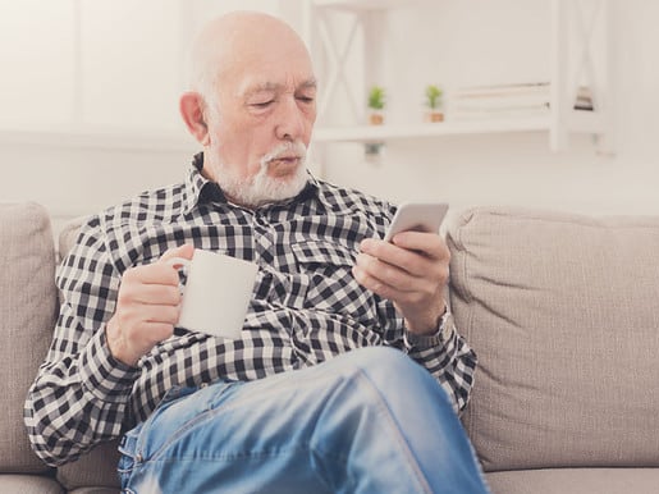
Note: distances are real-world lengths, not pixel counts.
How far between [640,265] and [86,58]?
1.96 meters

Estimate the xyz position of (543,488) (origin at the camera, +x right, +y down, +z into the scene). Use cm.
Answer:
(31, 35, 168)

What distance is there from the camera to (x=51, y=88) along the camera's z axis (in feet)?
10.6

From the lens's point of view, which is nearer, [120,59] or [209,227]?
[209,227]

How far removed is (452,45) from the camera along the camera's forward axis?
333 centimetres

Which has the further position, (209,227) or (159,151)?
(159,151)

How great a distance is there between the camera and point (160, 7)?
135 inches

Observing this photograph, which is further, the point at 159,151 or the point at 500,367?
the point at 159,151

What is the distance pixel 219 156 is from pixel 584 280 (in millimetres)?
629

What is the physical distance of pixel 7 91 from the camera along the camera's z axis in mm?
3158

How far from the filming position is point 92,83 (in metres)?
3.31

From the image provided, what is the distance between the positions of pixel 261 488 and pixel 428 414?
230 mm

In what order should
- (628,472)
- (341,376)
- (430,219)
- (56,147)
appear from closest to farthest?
(341,376), (430,219), (628,472), (56,147)

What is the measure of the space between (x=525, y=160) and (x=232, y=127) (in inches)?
59.0

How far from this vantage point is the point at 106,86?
334cm

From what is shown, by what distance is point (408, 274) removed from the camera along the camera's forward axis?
5.00ft

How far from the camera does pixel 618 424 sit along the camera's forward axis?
1.79m

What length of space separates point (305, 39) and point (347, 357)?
2245 mm

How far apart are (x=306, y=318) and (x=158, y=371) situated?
9.5 inches

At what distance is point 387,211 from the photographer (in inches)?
77.2

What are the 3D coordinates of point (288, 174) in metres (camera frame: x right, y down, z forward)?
(-0.07, -0.12, 1.83)

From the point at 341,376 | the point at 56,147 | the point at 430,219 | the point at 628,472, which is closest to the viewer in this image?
the point at 341,376

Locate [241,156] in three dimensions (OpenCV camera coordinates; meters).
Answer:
(-0.14, -0.15, 1.86)
